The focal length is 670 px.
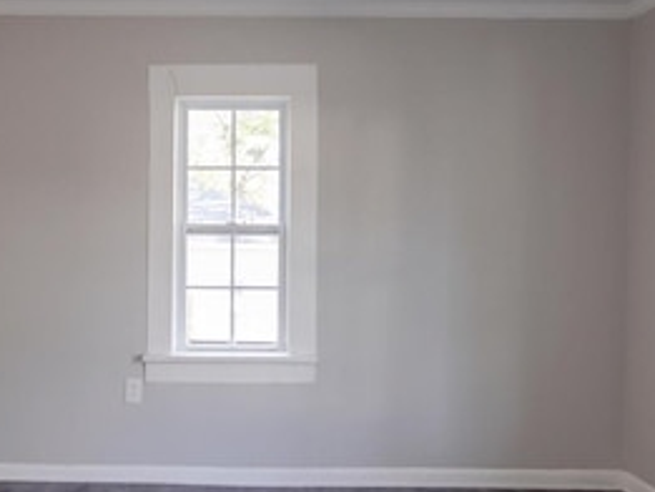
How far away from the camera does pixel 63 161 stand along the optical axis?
3289mm

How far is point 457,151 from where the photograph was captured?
3.53 metres

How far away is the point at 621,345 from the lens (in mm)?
3628

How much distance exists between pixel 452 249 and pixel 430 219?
0.19 metres

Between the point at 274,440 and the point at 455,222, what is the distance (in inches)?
57.2

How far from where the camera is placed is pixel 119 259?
10.9ft

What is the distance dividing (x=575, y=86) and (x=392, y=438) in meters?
2.03

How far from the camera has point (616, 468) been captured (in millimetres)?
3617

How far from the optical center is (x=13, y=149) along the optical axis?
3.26m

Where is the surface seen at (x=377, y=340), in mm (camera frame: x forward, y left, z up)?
(3484, -227, -488)

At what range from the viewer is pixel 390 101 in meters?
3.50

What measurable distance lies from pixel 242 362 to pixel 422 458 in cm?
105

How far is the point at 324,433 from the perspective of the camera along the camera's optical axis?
3.44 meters

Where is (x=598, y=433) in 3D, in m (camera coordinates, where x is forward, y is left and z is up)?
(3.61, -1.35, -0.96)

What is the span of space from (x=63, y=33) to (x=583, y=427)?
3.34m

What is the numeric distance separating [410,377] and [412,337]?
0.21 m

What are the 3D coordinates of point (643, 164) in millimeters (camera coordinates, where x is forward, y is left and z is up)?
(3523, -1520, 398)

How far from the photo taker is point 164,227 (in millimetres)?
3340
